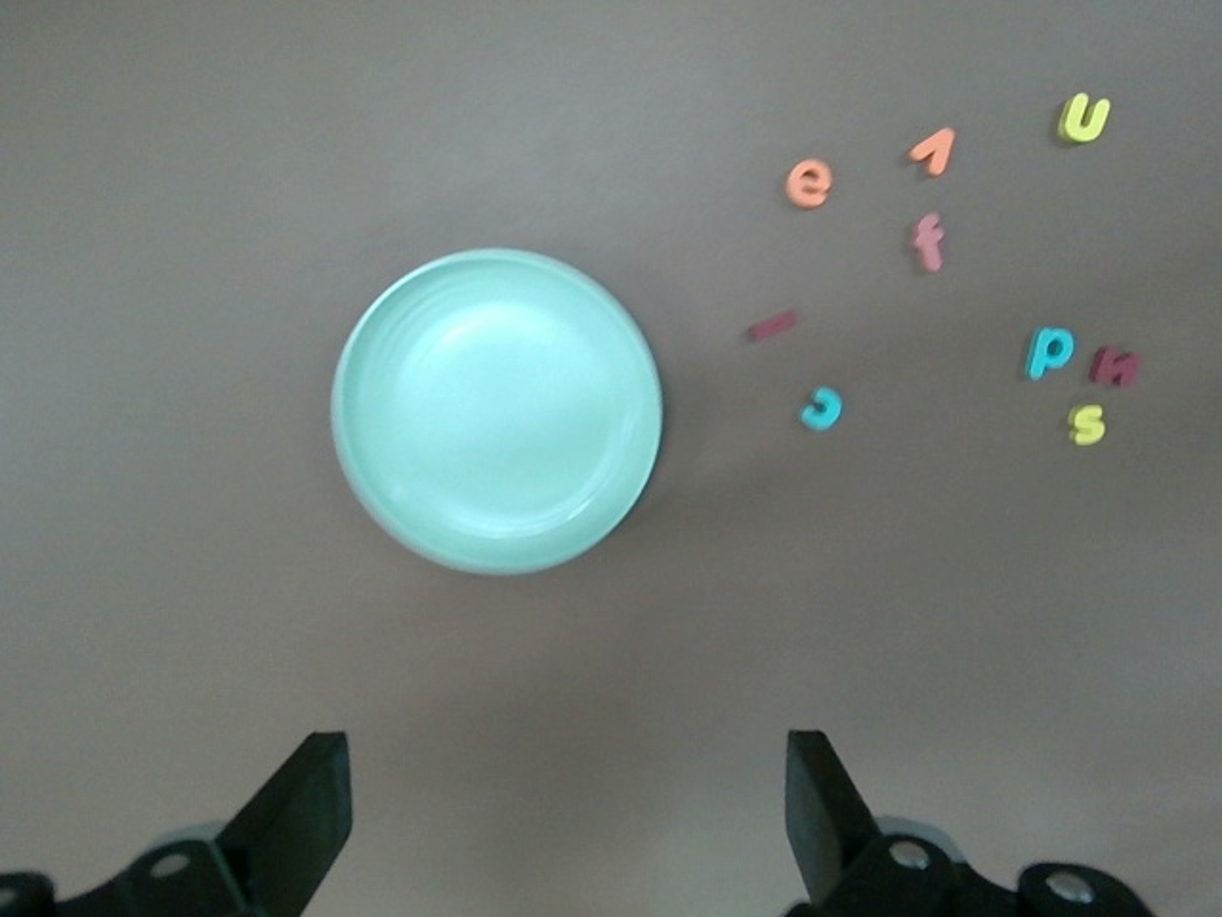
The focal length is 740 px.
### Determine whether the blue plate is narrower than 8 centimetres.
nope

